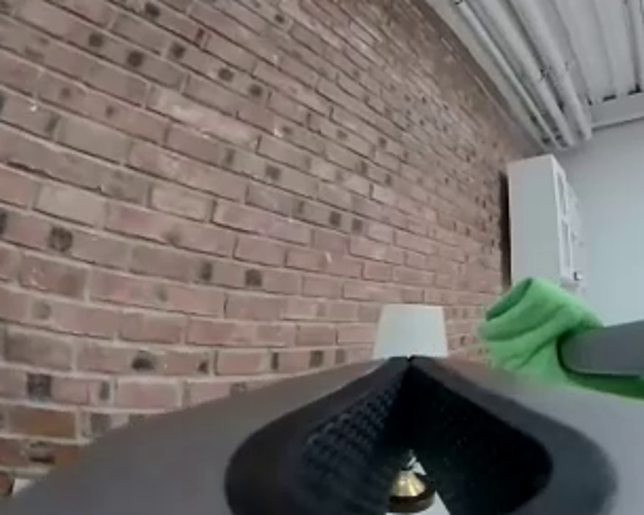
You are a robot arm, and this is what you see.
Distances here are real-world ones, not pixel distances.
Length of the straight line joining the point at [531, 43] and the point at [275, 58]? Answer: 191.7 centimetres
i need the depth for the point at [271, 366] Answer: 72.7 centimetres
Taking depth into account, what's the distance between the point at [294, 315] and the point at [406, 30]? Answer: 120.2 centimetres
